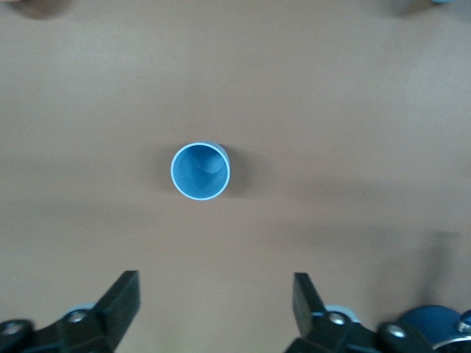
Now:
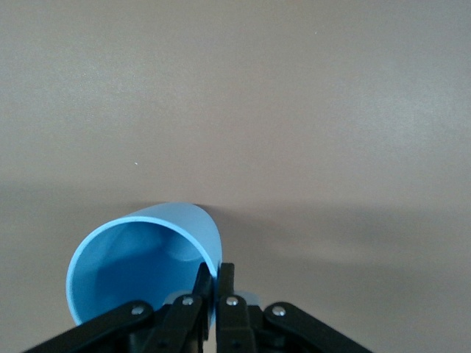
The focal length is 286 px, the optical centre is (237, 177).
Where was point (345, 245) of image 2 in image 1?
[295, 162]
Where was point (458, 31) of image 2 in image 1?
[356, 46]
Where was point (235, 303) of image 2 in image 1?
on the gripper
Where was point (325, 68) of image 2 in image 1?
[285, 67]
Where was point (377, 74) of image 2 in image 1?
[312, 70]
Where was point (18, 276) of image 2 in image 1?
[127, 179]
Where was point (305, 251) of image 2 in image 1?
[274, 165]
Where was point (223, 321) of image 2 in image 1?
on the gripper
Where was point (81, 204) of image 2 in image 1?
[158, 141]
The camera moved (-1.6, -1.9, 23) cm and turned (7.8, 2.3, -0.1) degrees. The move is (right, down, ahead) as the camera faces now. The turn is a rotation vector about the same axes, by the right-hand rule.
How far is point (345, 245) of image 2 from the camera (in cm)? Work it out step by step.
In image 1: (295, 162)
Lens distortion: small
Without the rotation = (295, 162) rotated by (-7.8, -2.3, 0.1) degrees = (283, 201)
Shift in x = 283 - 345 = -62 px
Pixels from centre = 283 - 237 = 46 px
Depth = (focal length × move right - pixels from centre × move ahead) / shift = (286 × (-1.6) - 46 × 23) / (-62) = (-457.6 - 1058) / (-62) = -1515.6 / (-62) = 24.4 cm
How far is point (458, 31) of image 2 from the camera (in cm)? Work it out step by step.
In image 1: (356, 46)
Lens distortion: small
Without the rotation = (356, 46) rotated by (-7.8, -2.3, 0.1) degrees = (337, 92)
Shift in x = 337 - 458 = -121 px
Pixels from centre = 337 - 237 = 100 px
Depth = (focal length × move right - pixels from centre × move ahead) / shift = (286 × (-1.6) - 100 × 23) / (-121) = (-457.6 - 2300) / (-121) = -2757.6 / (-121) = 22.8 cm
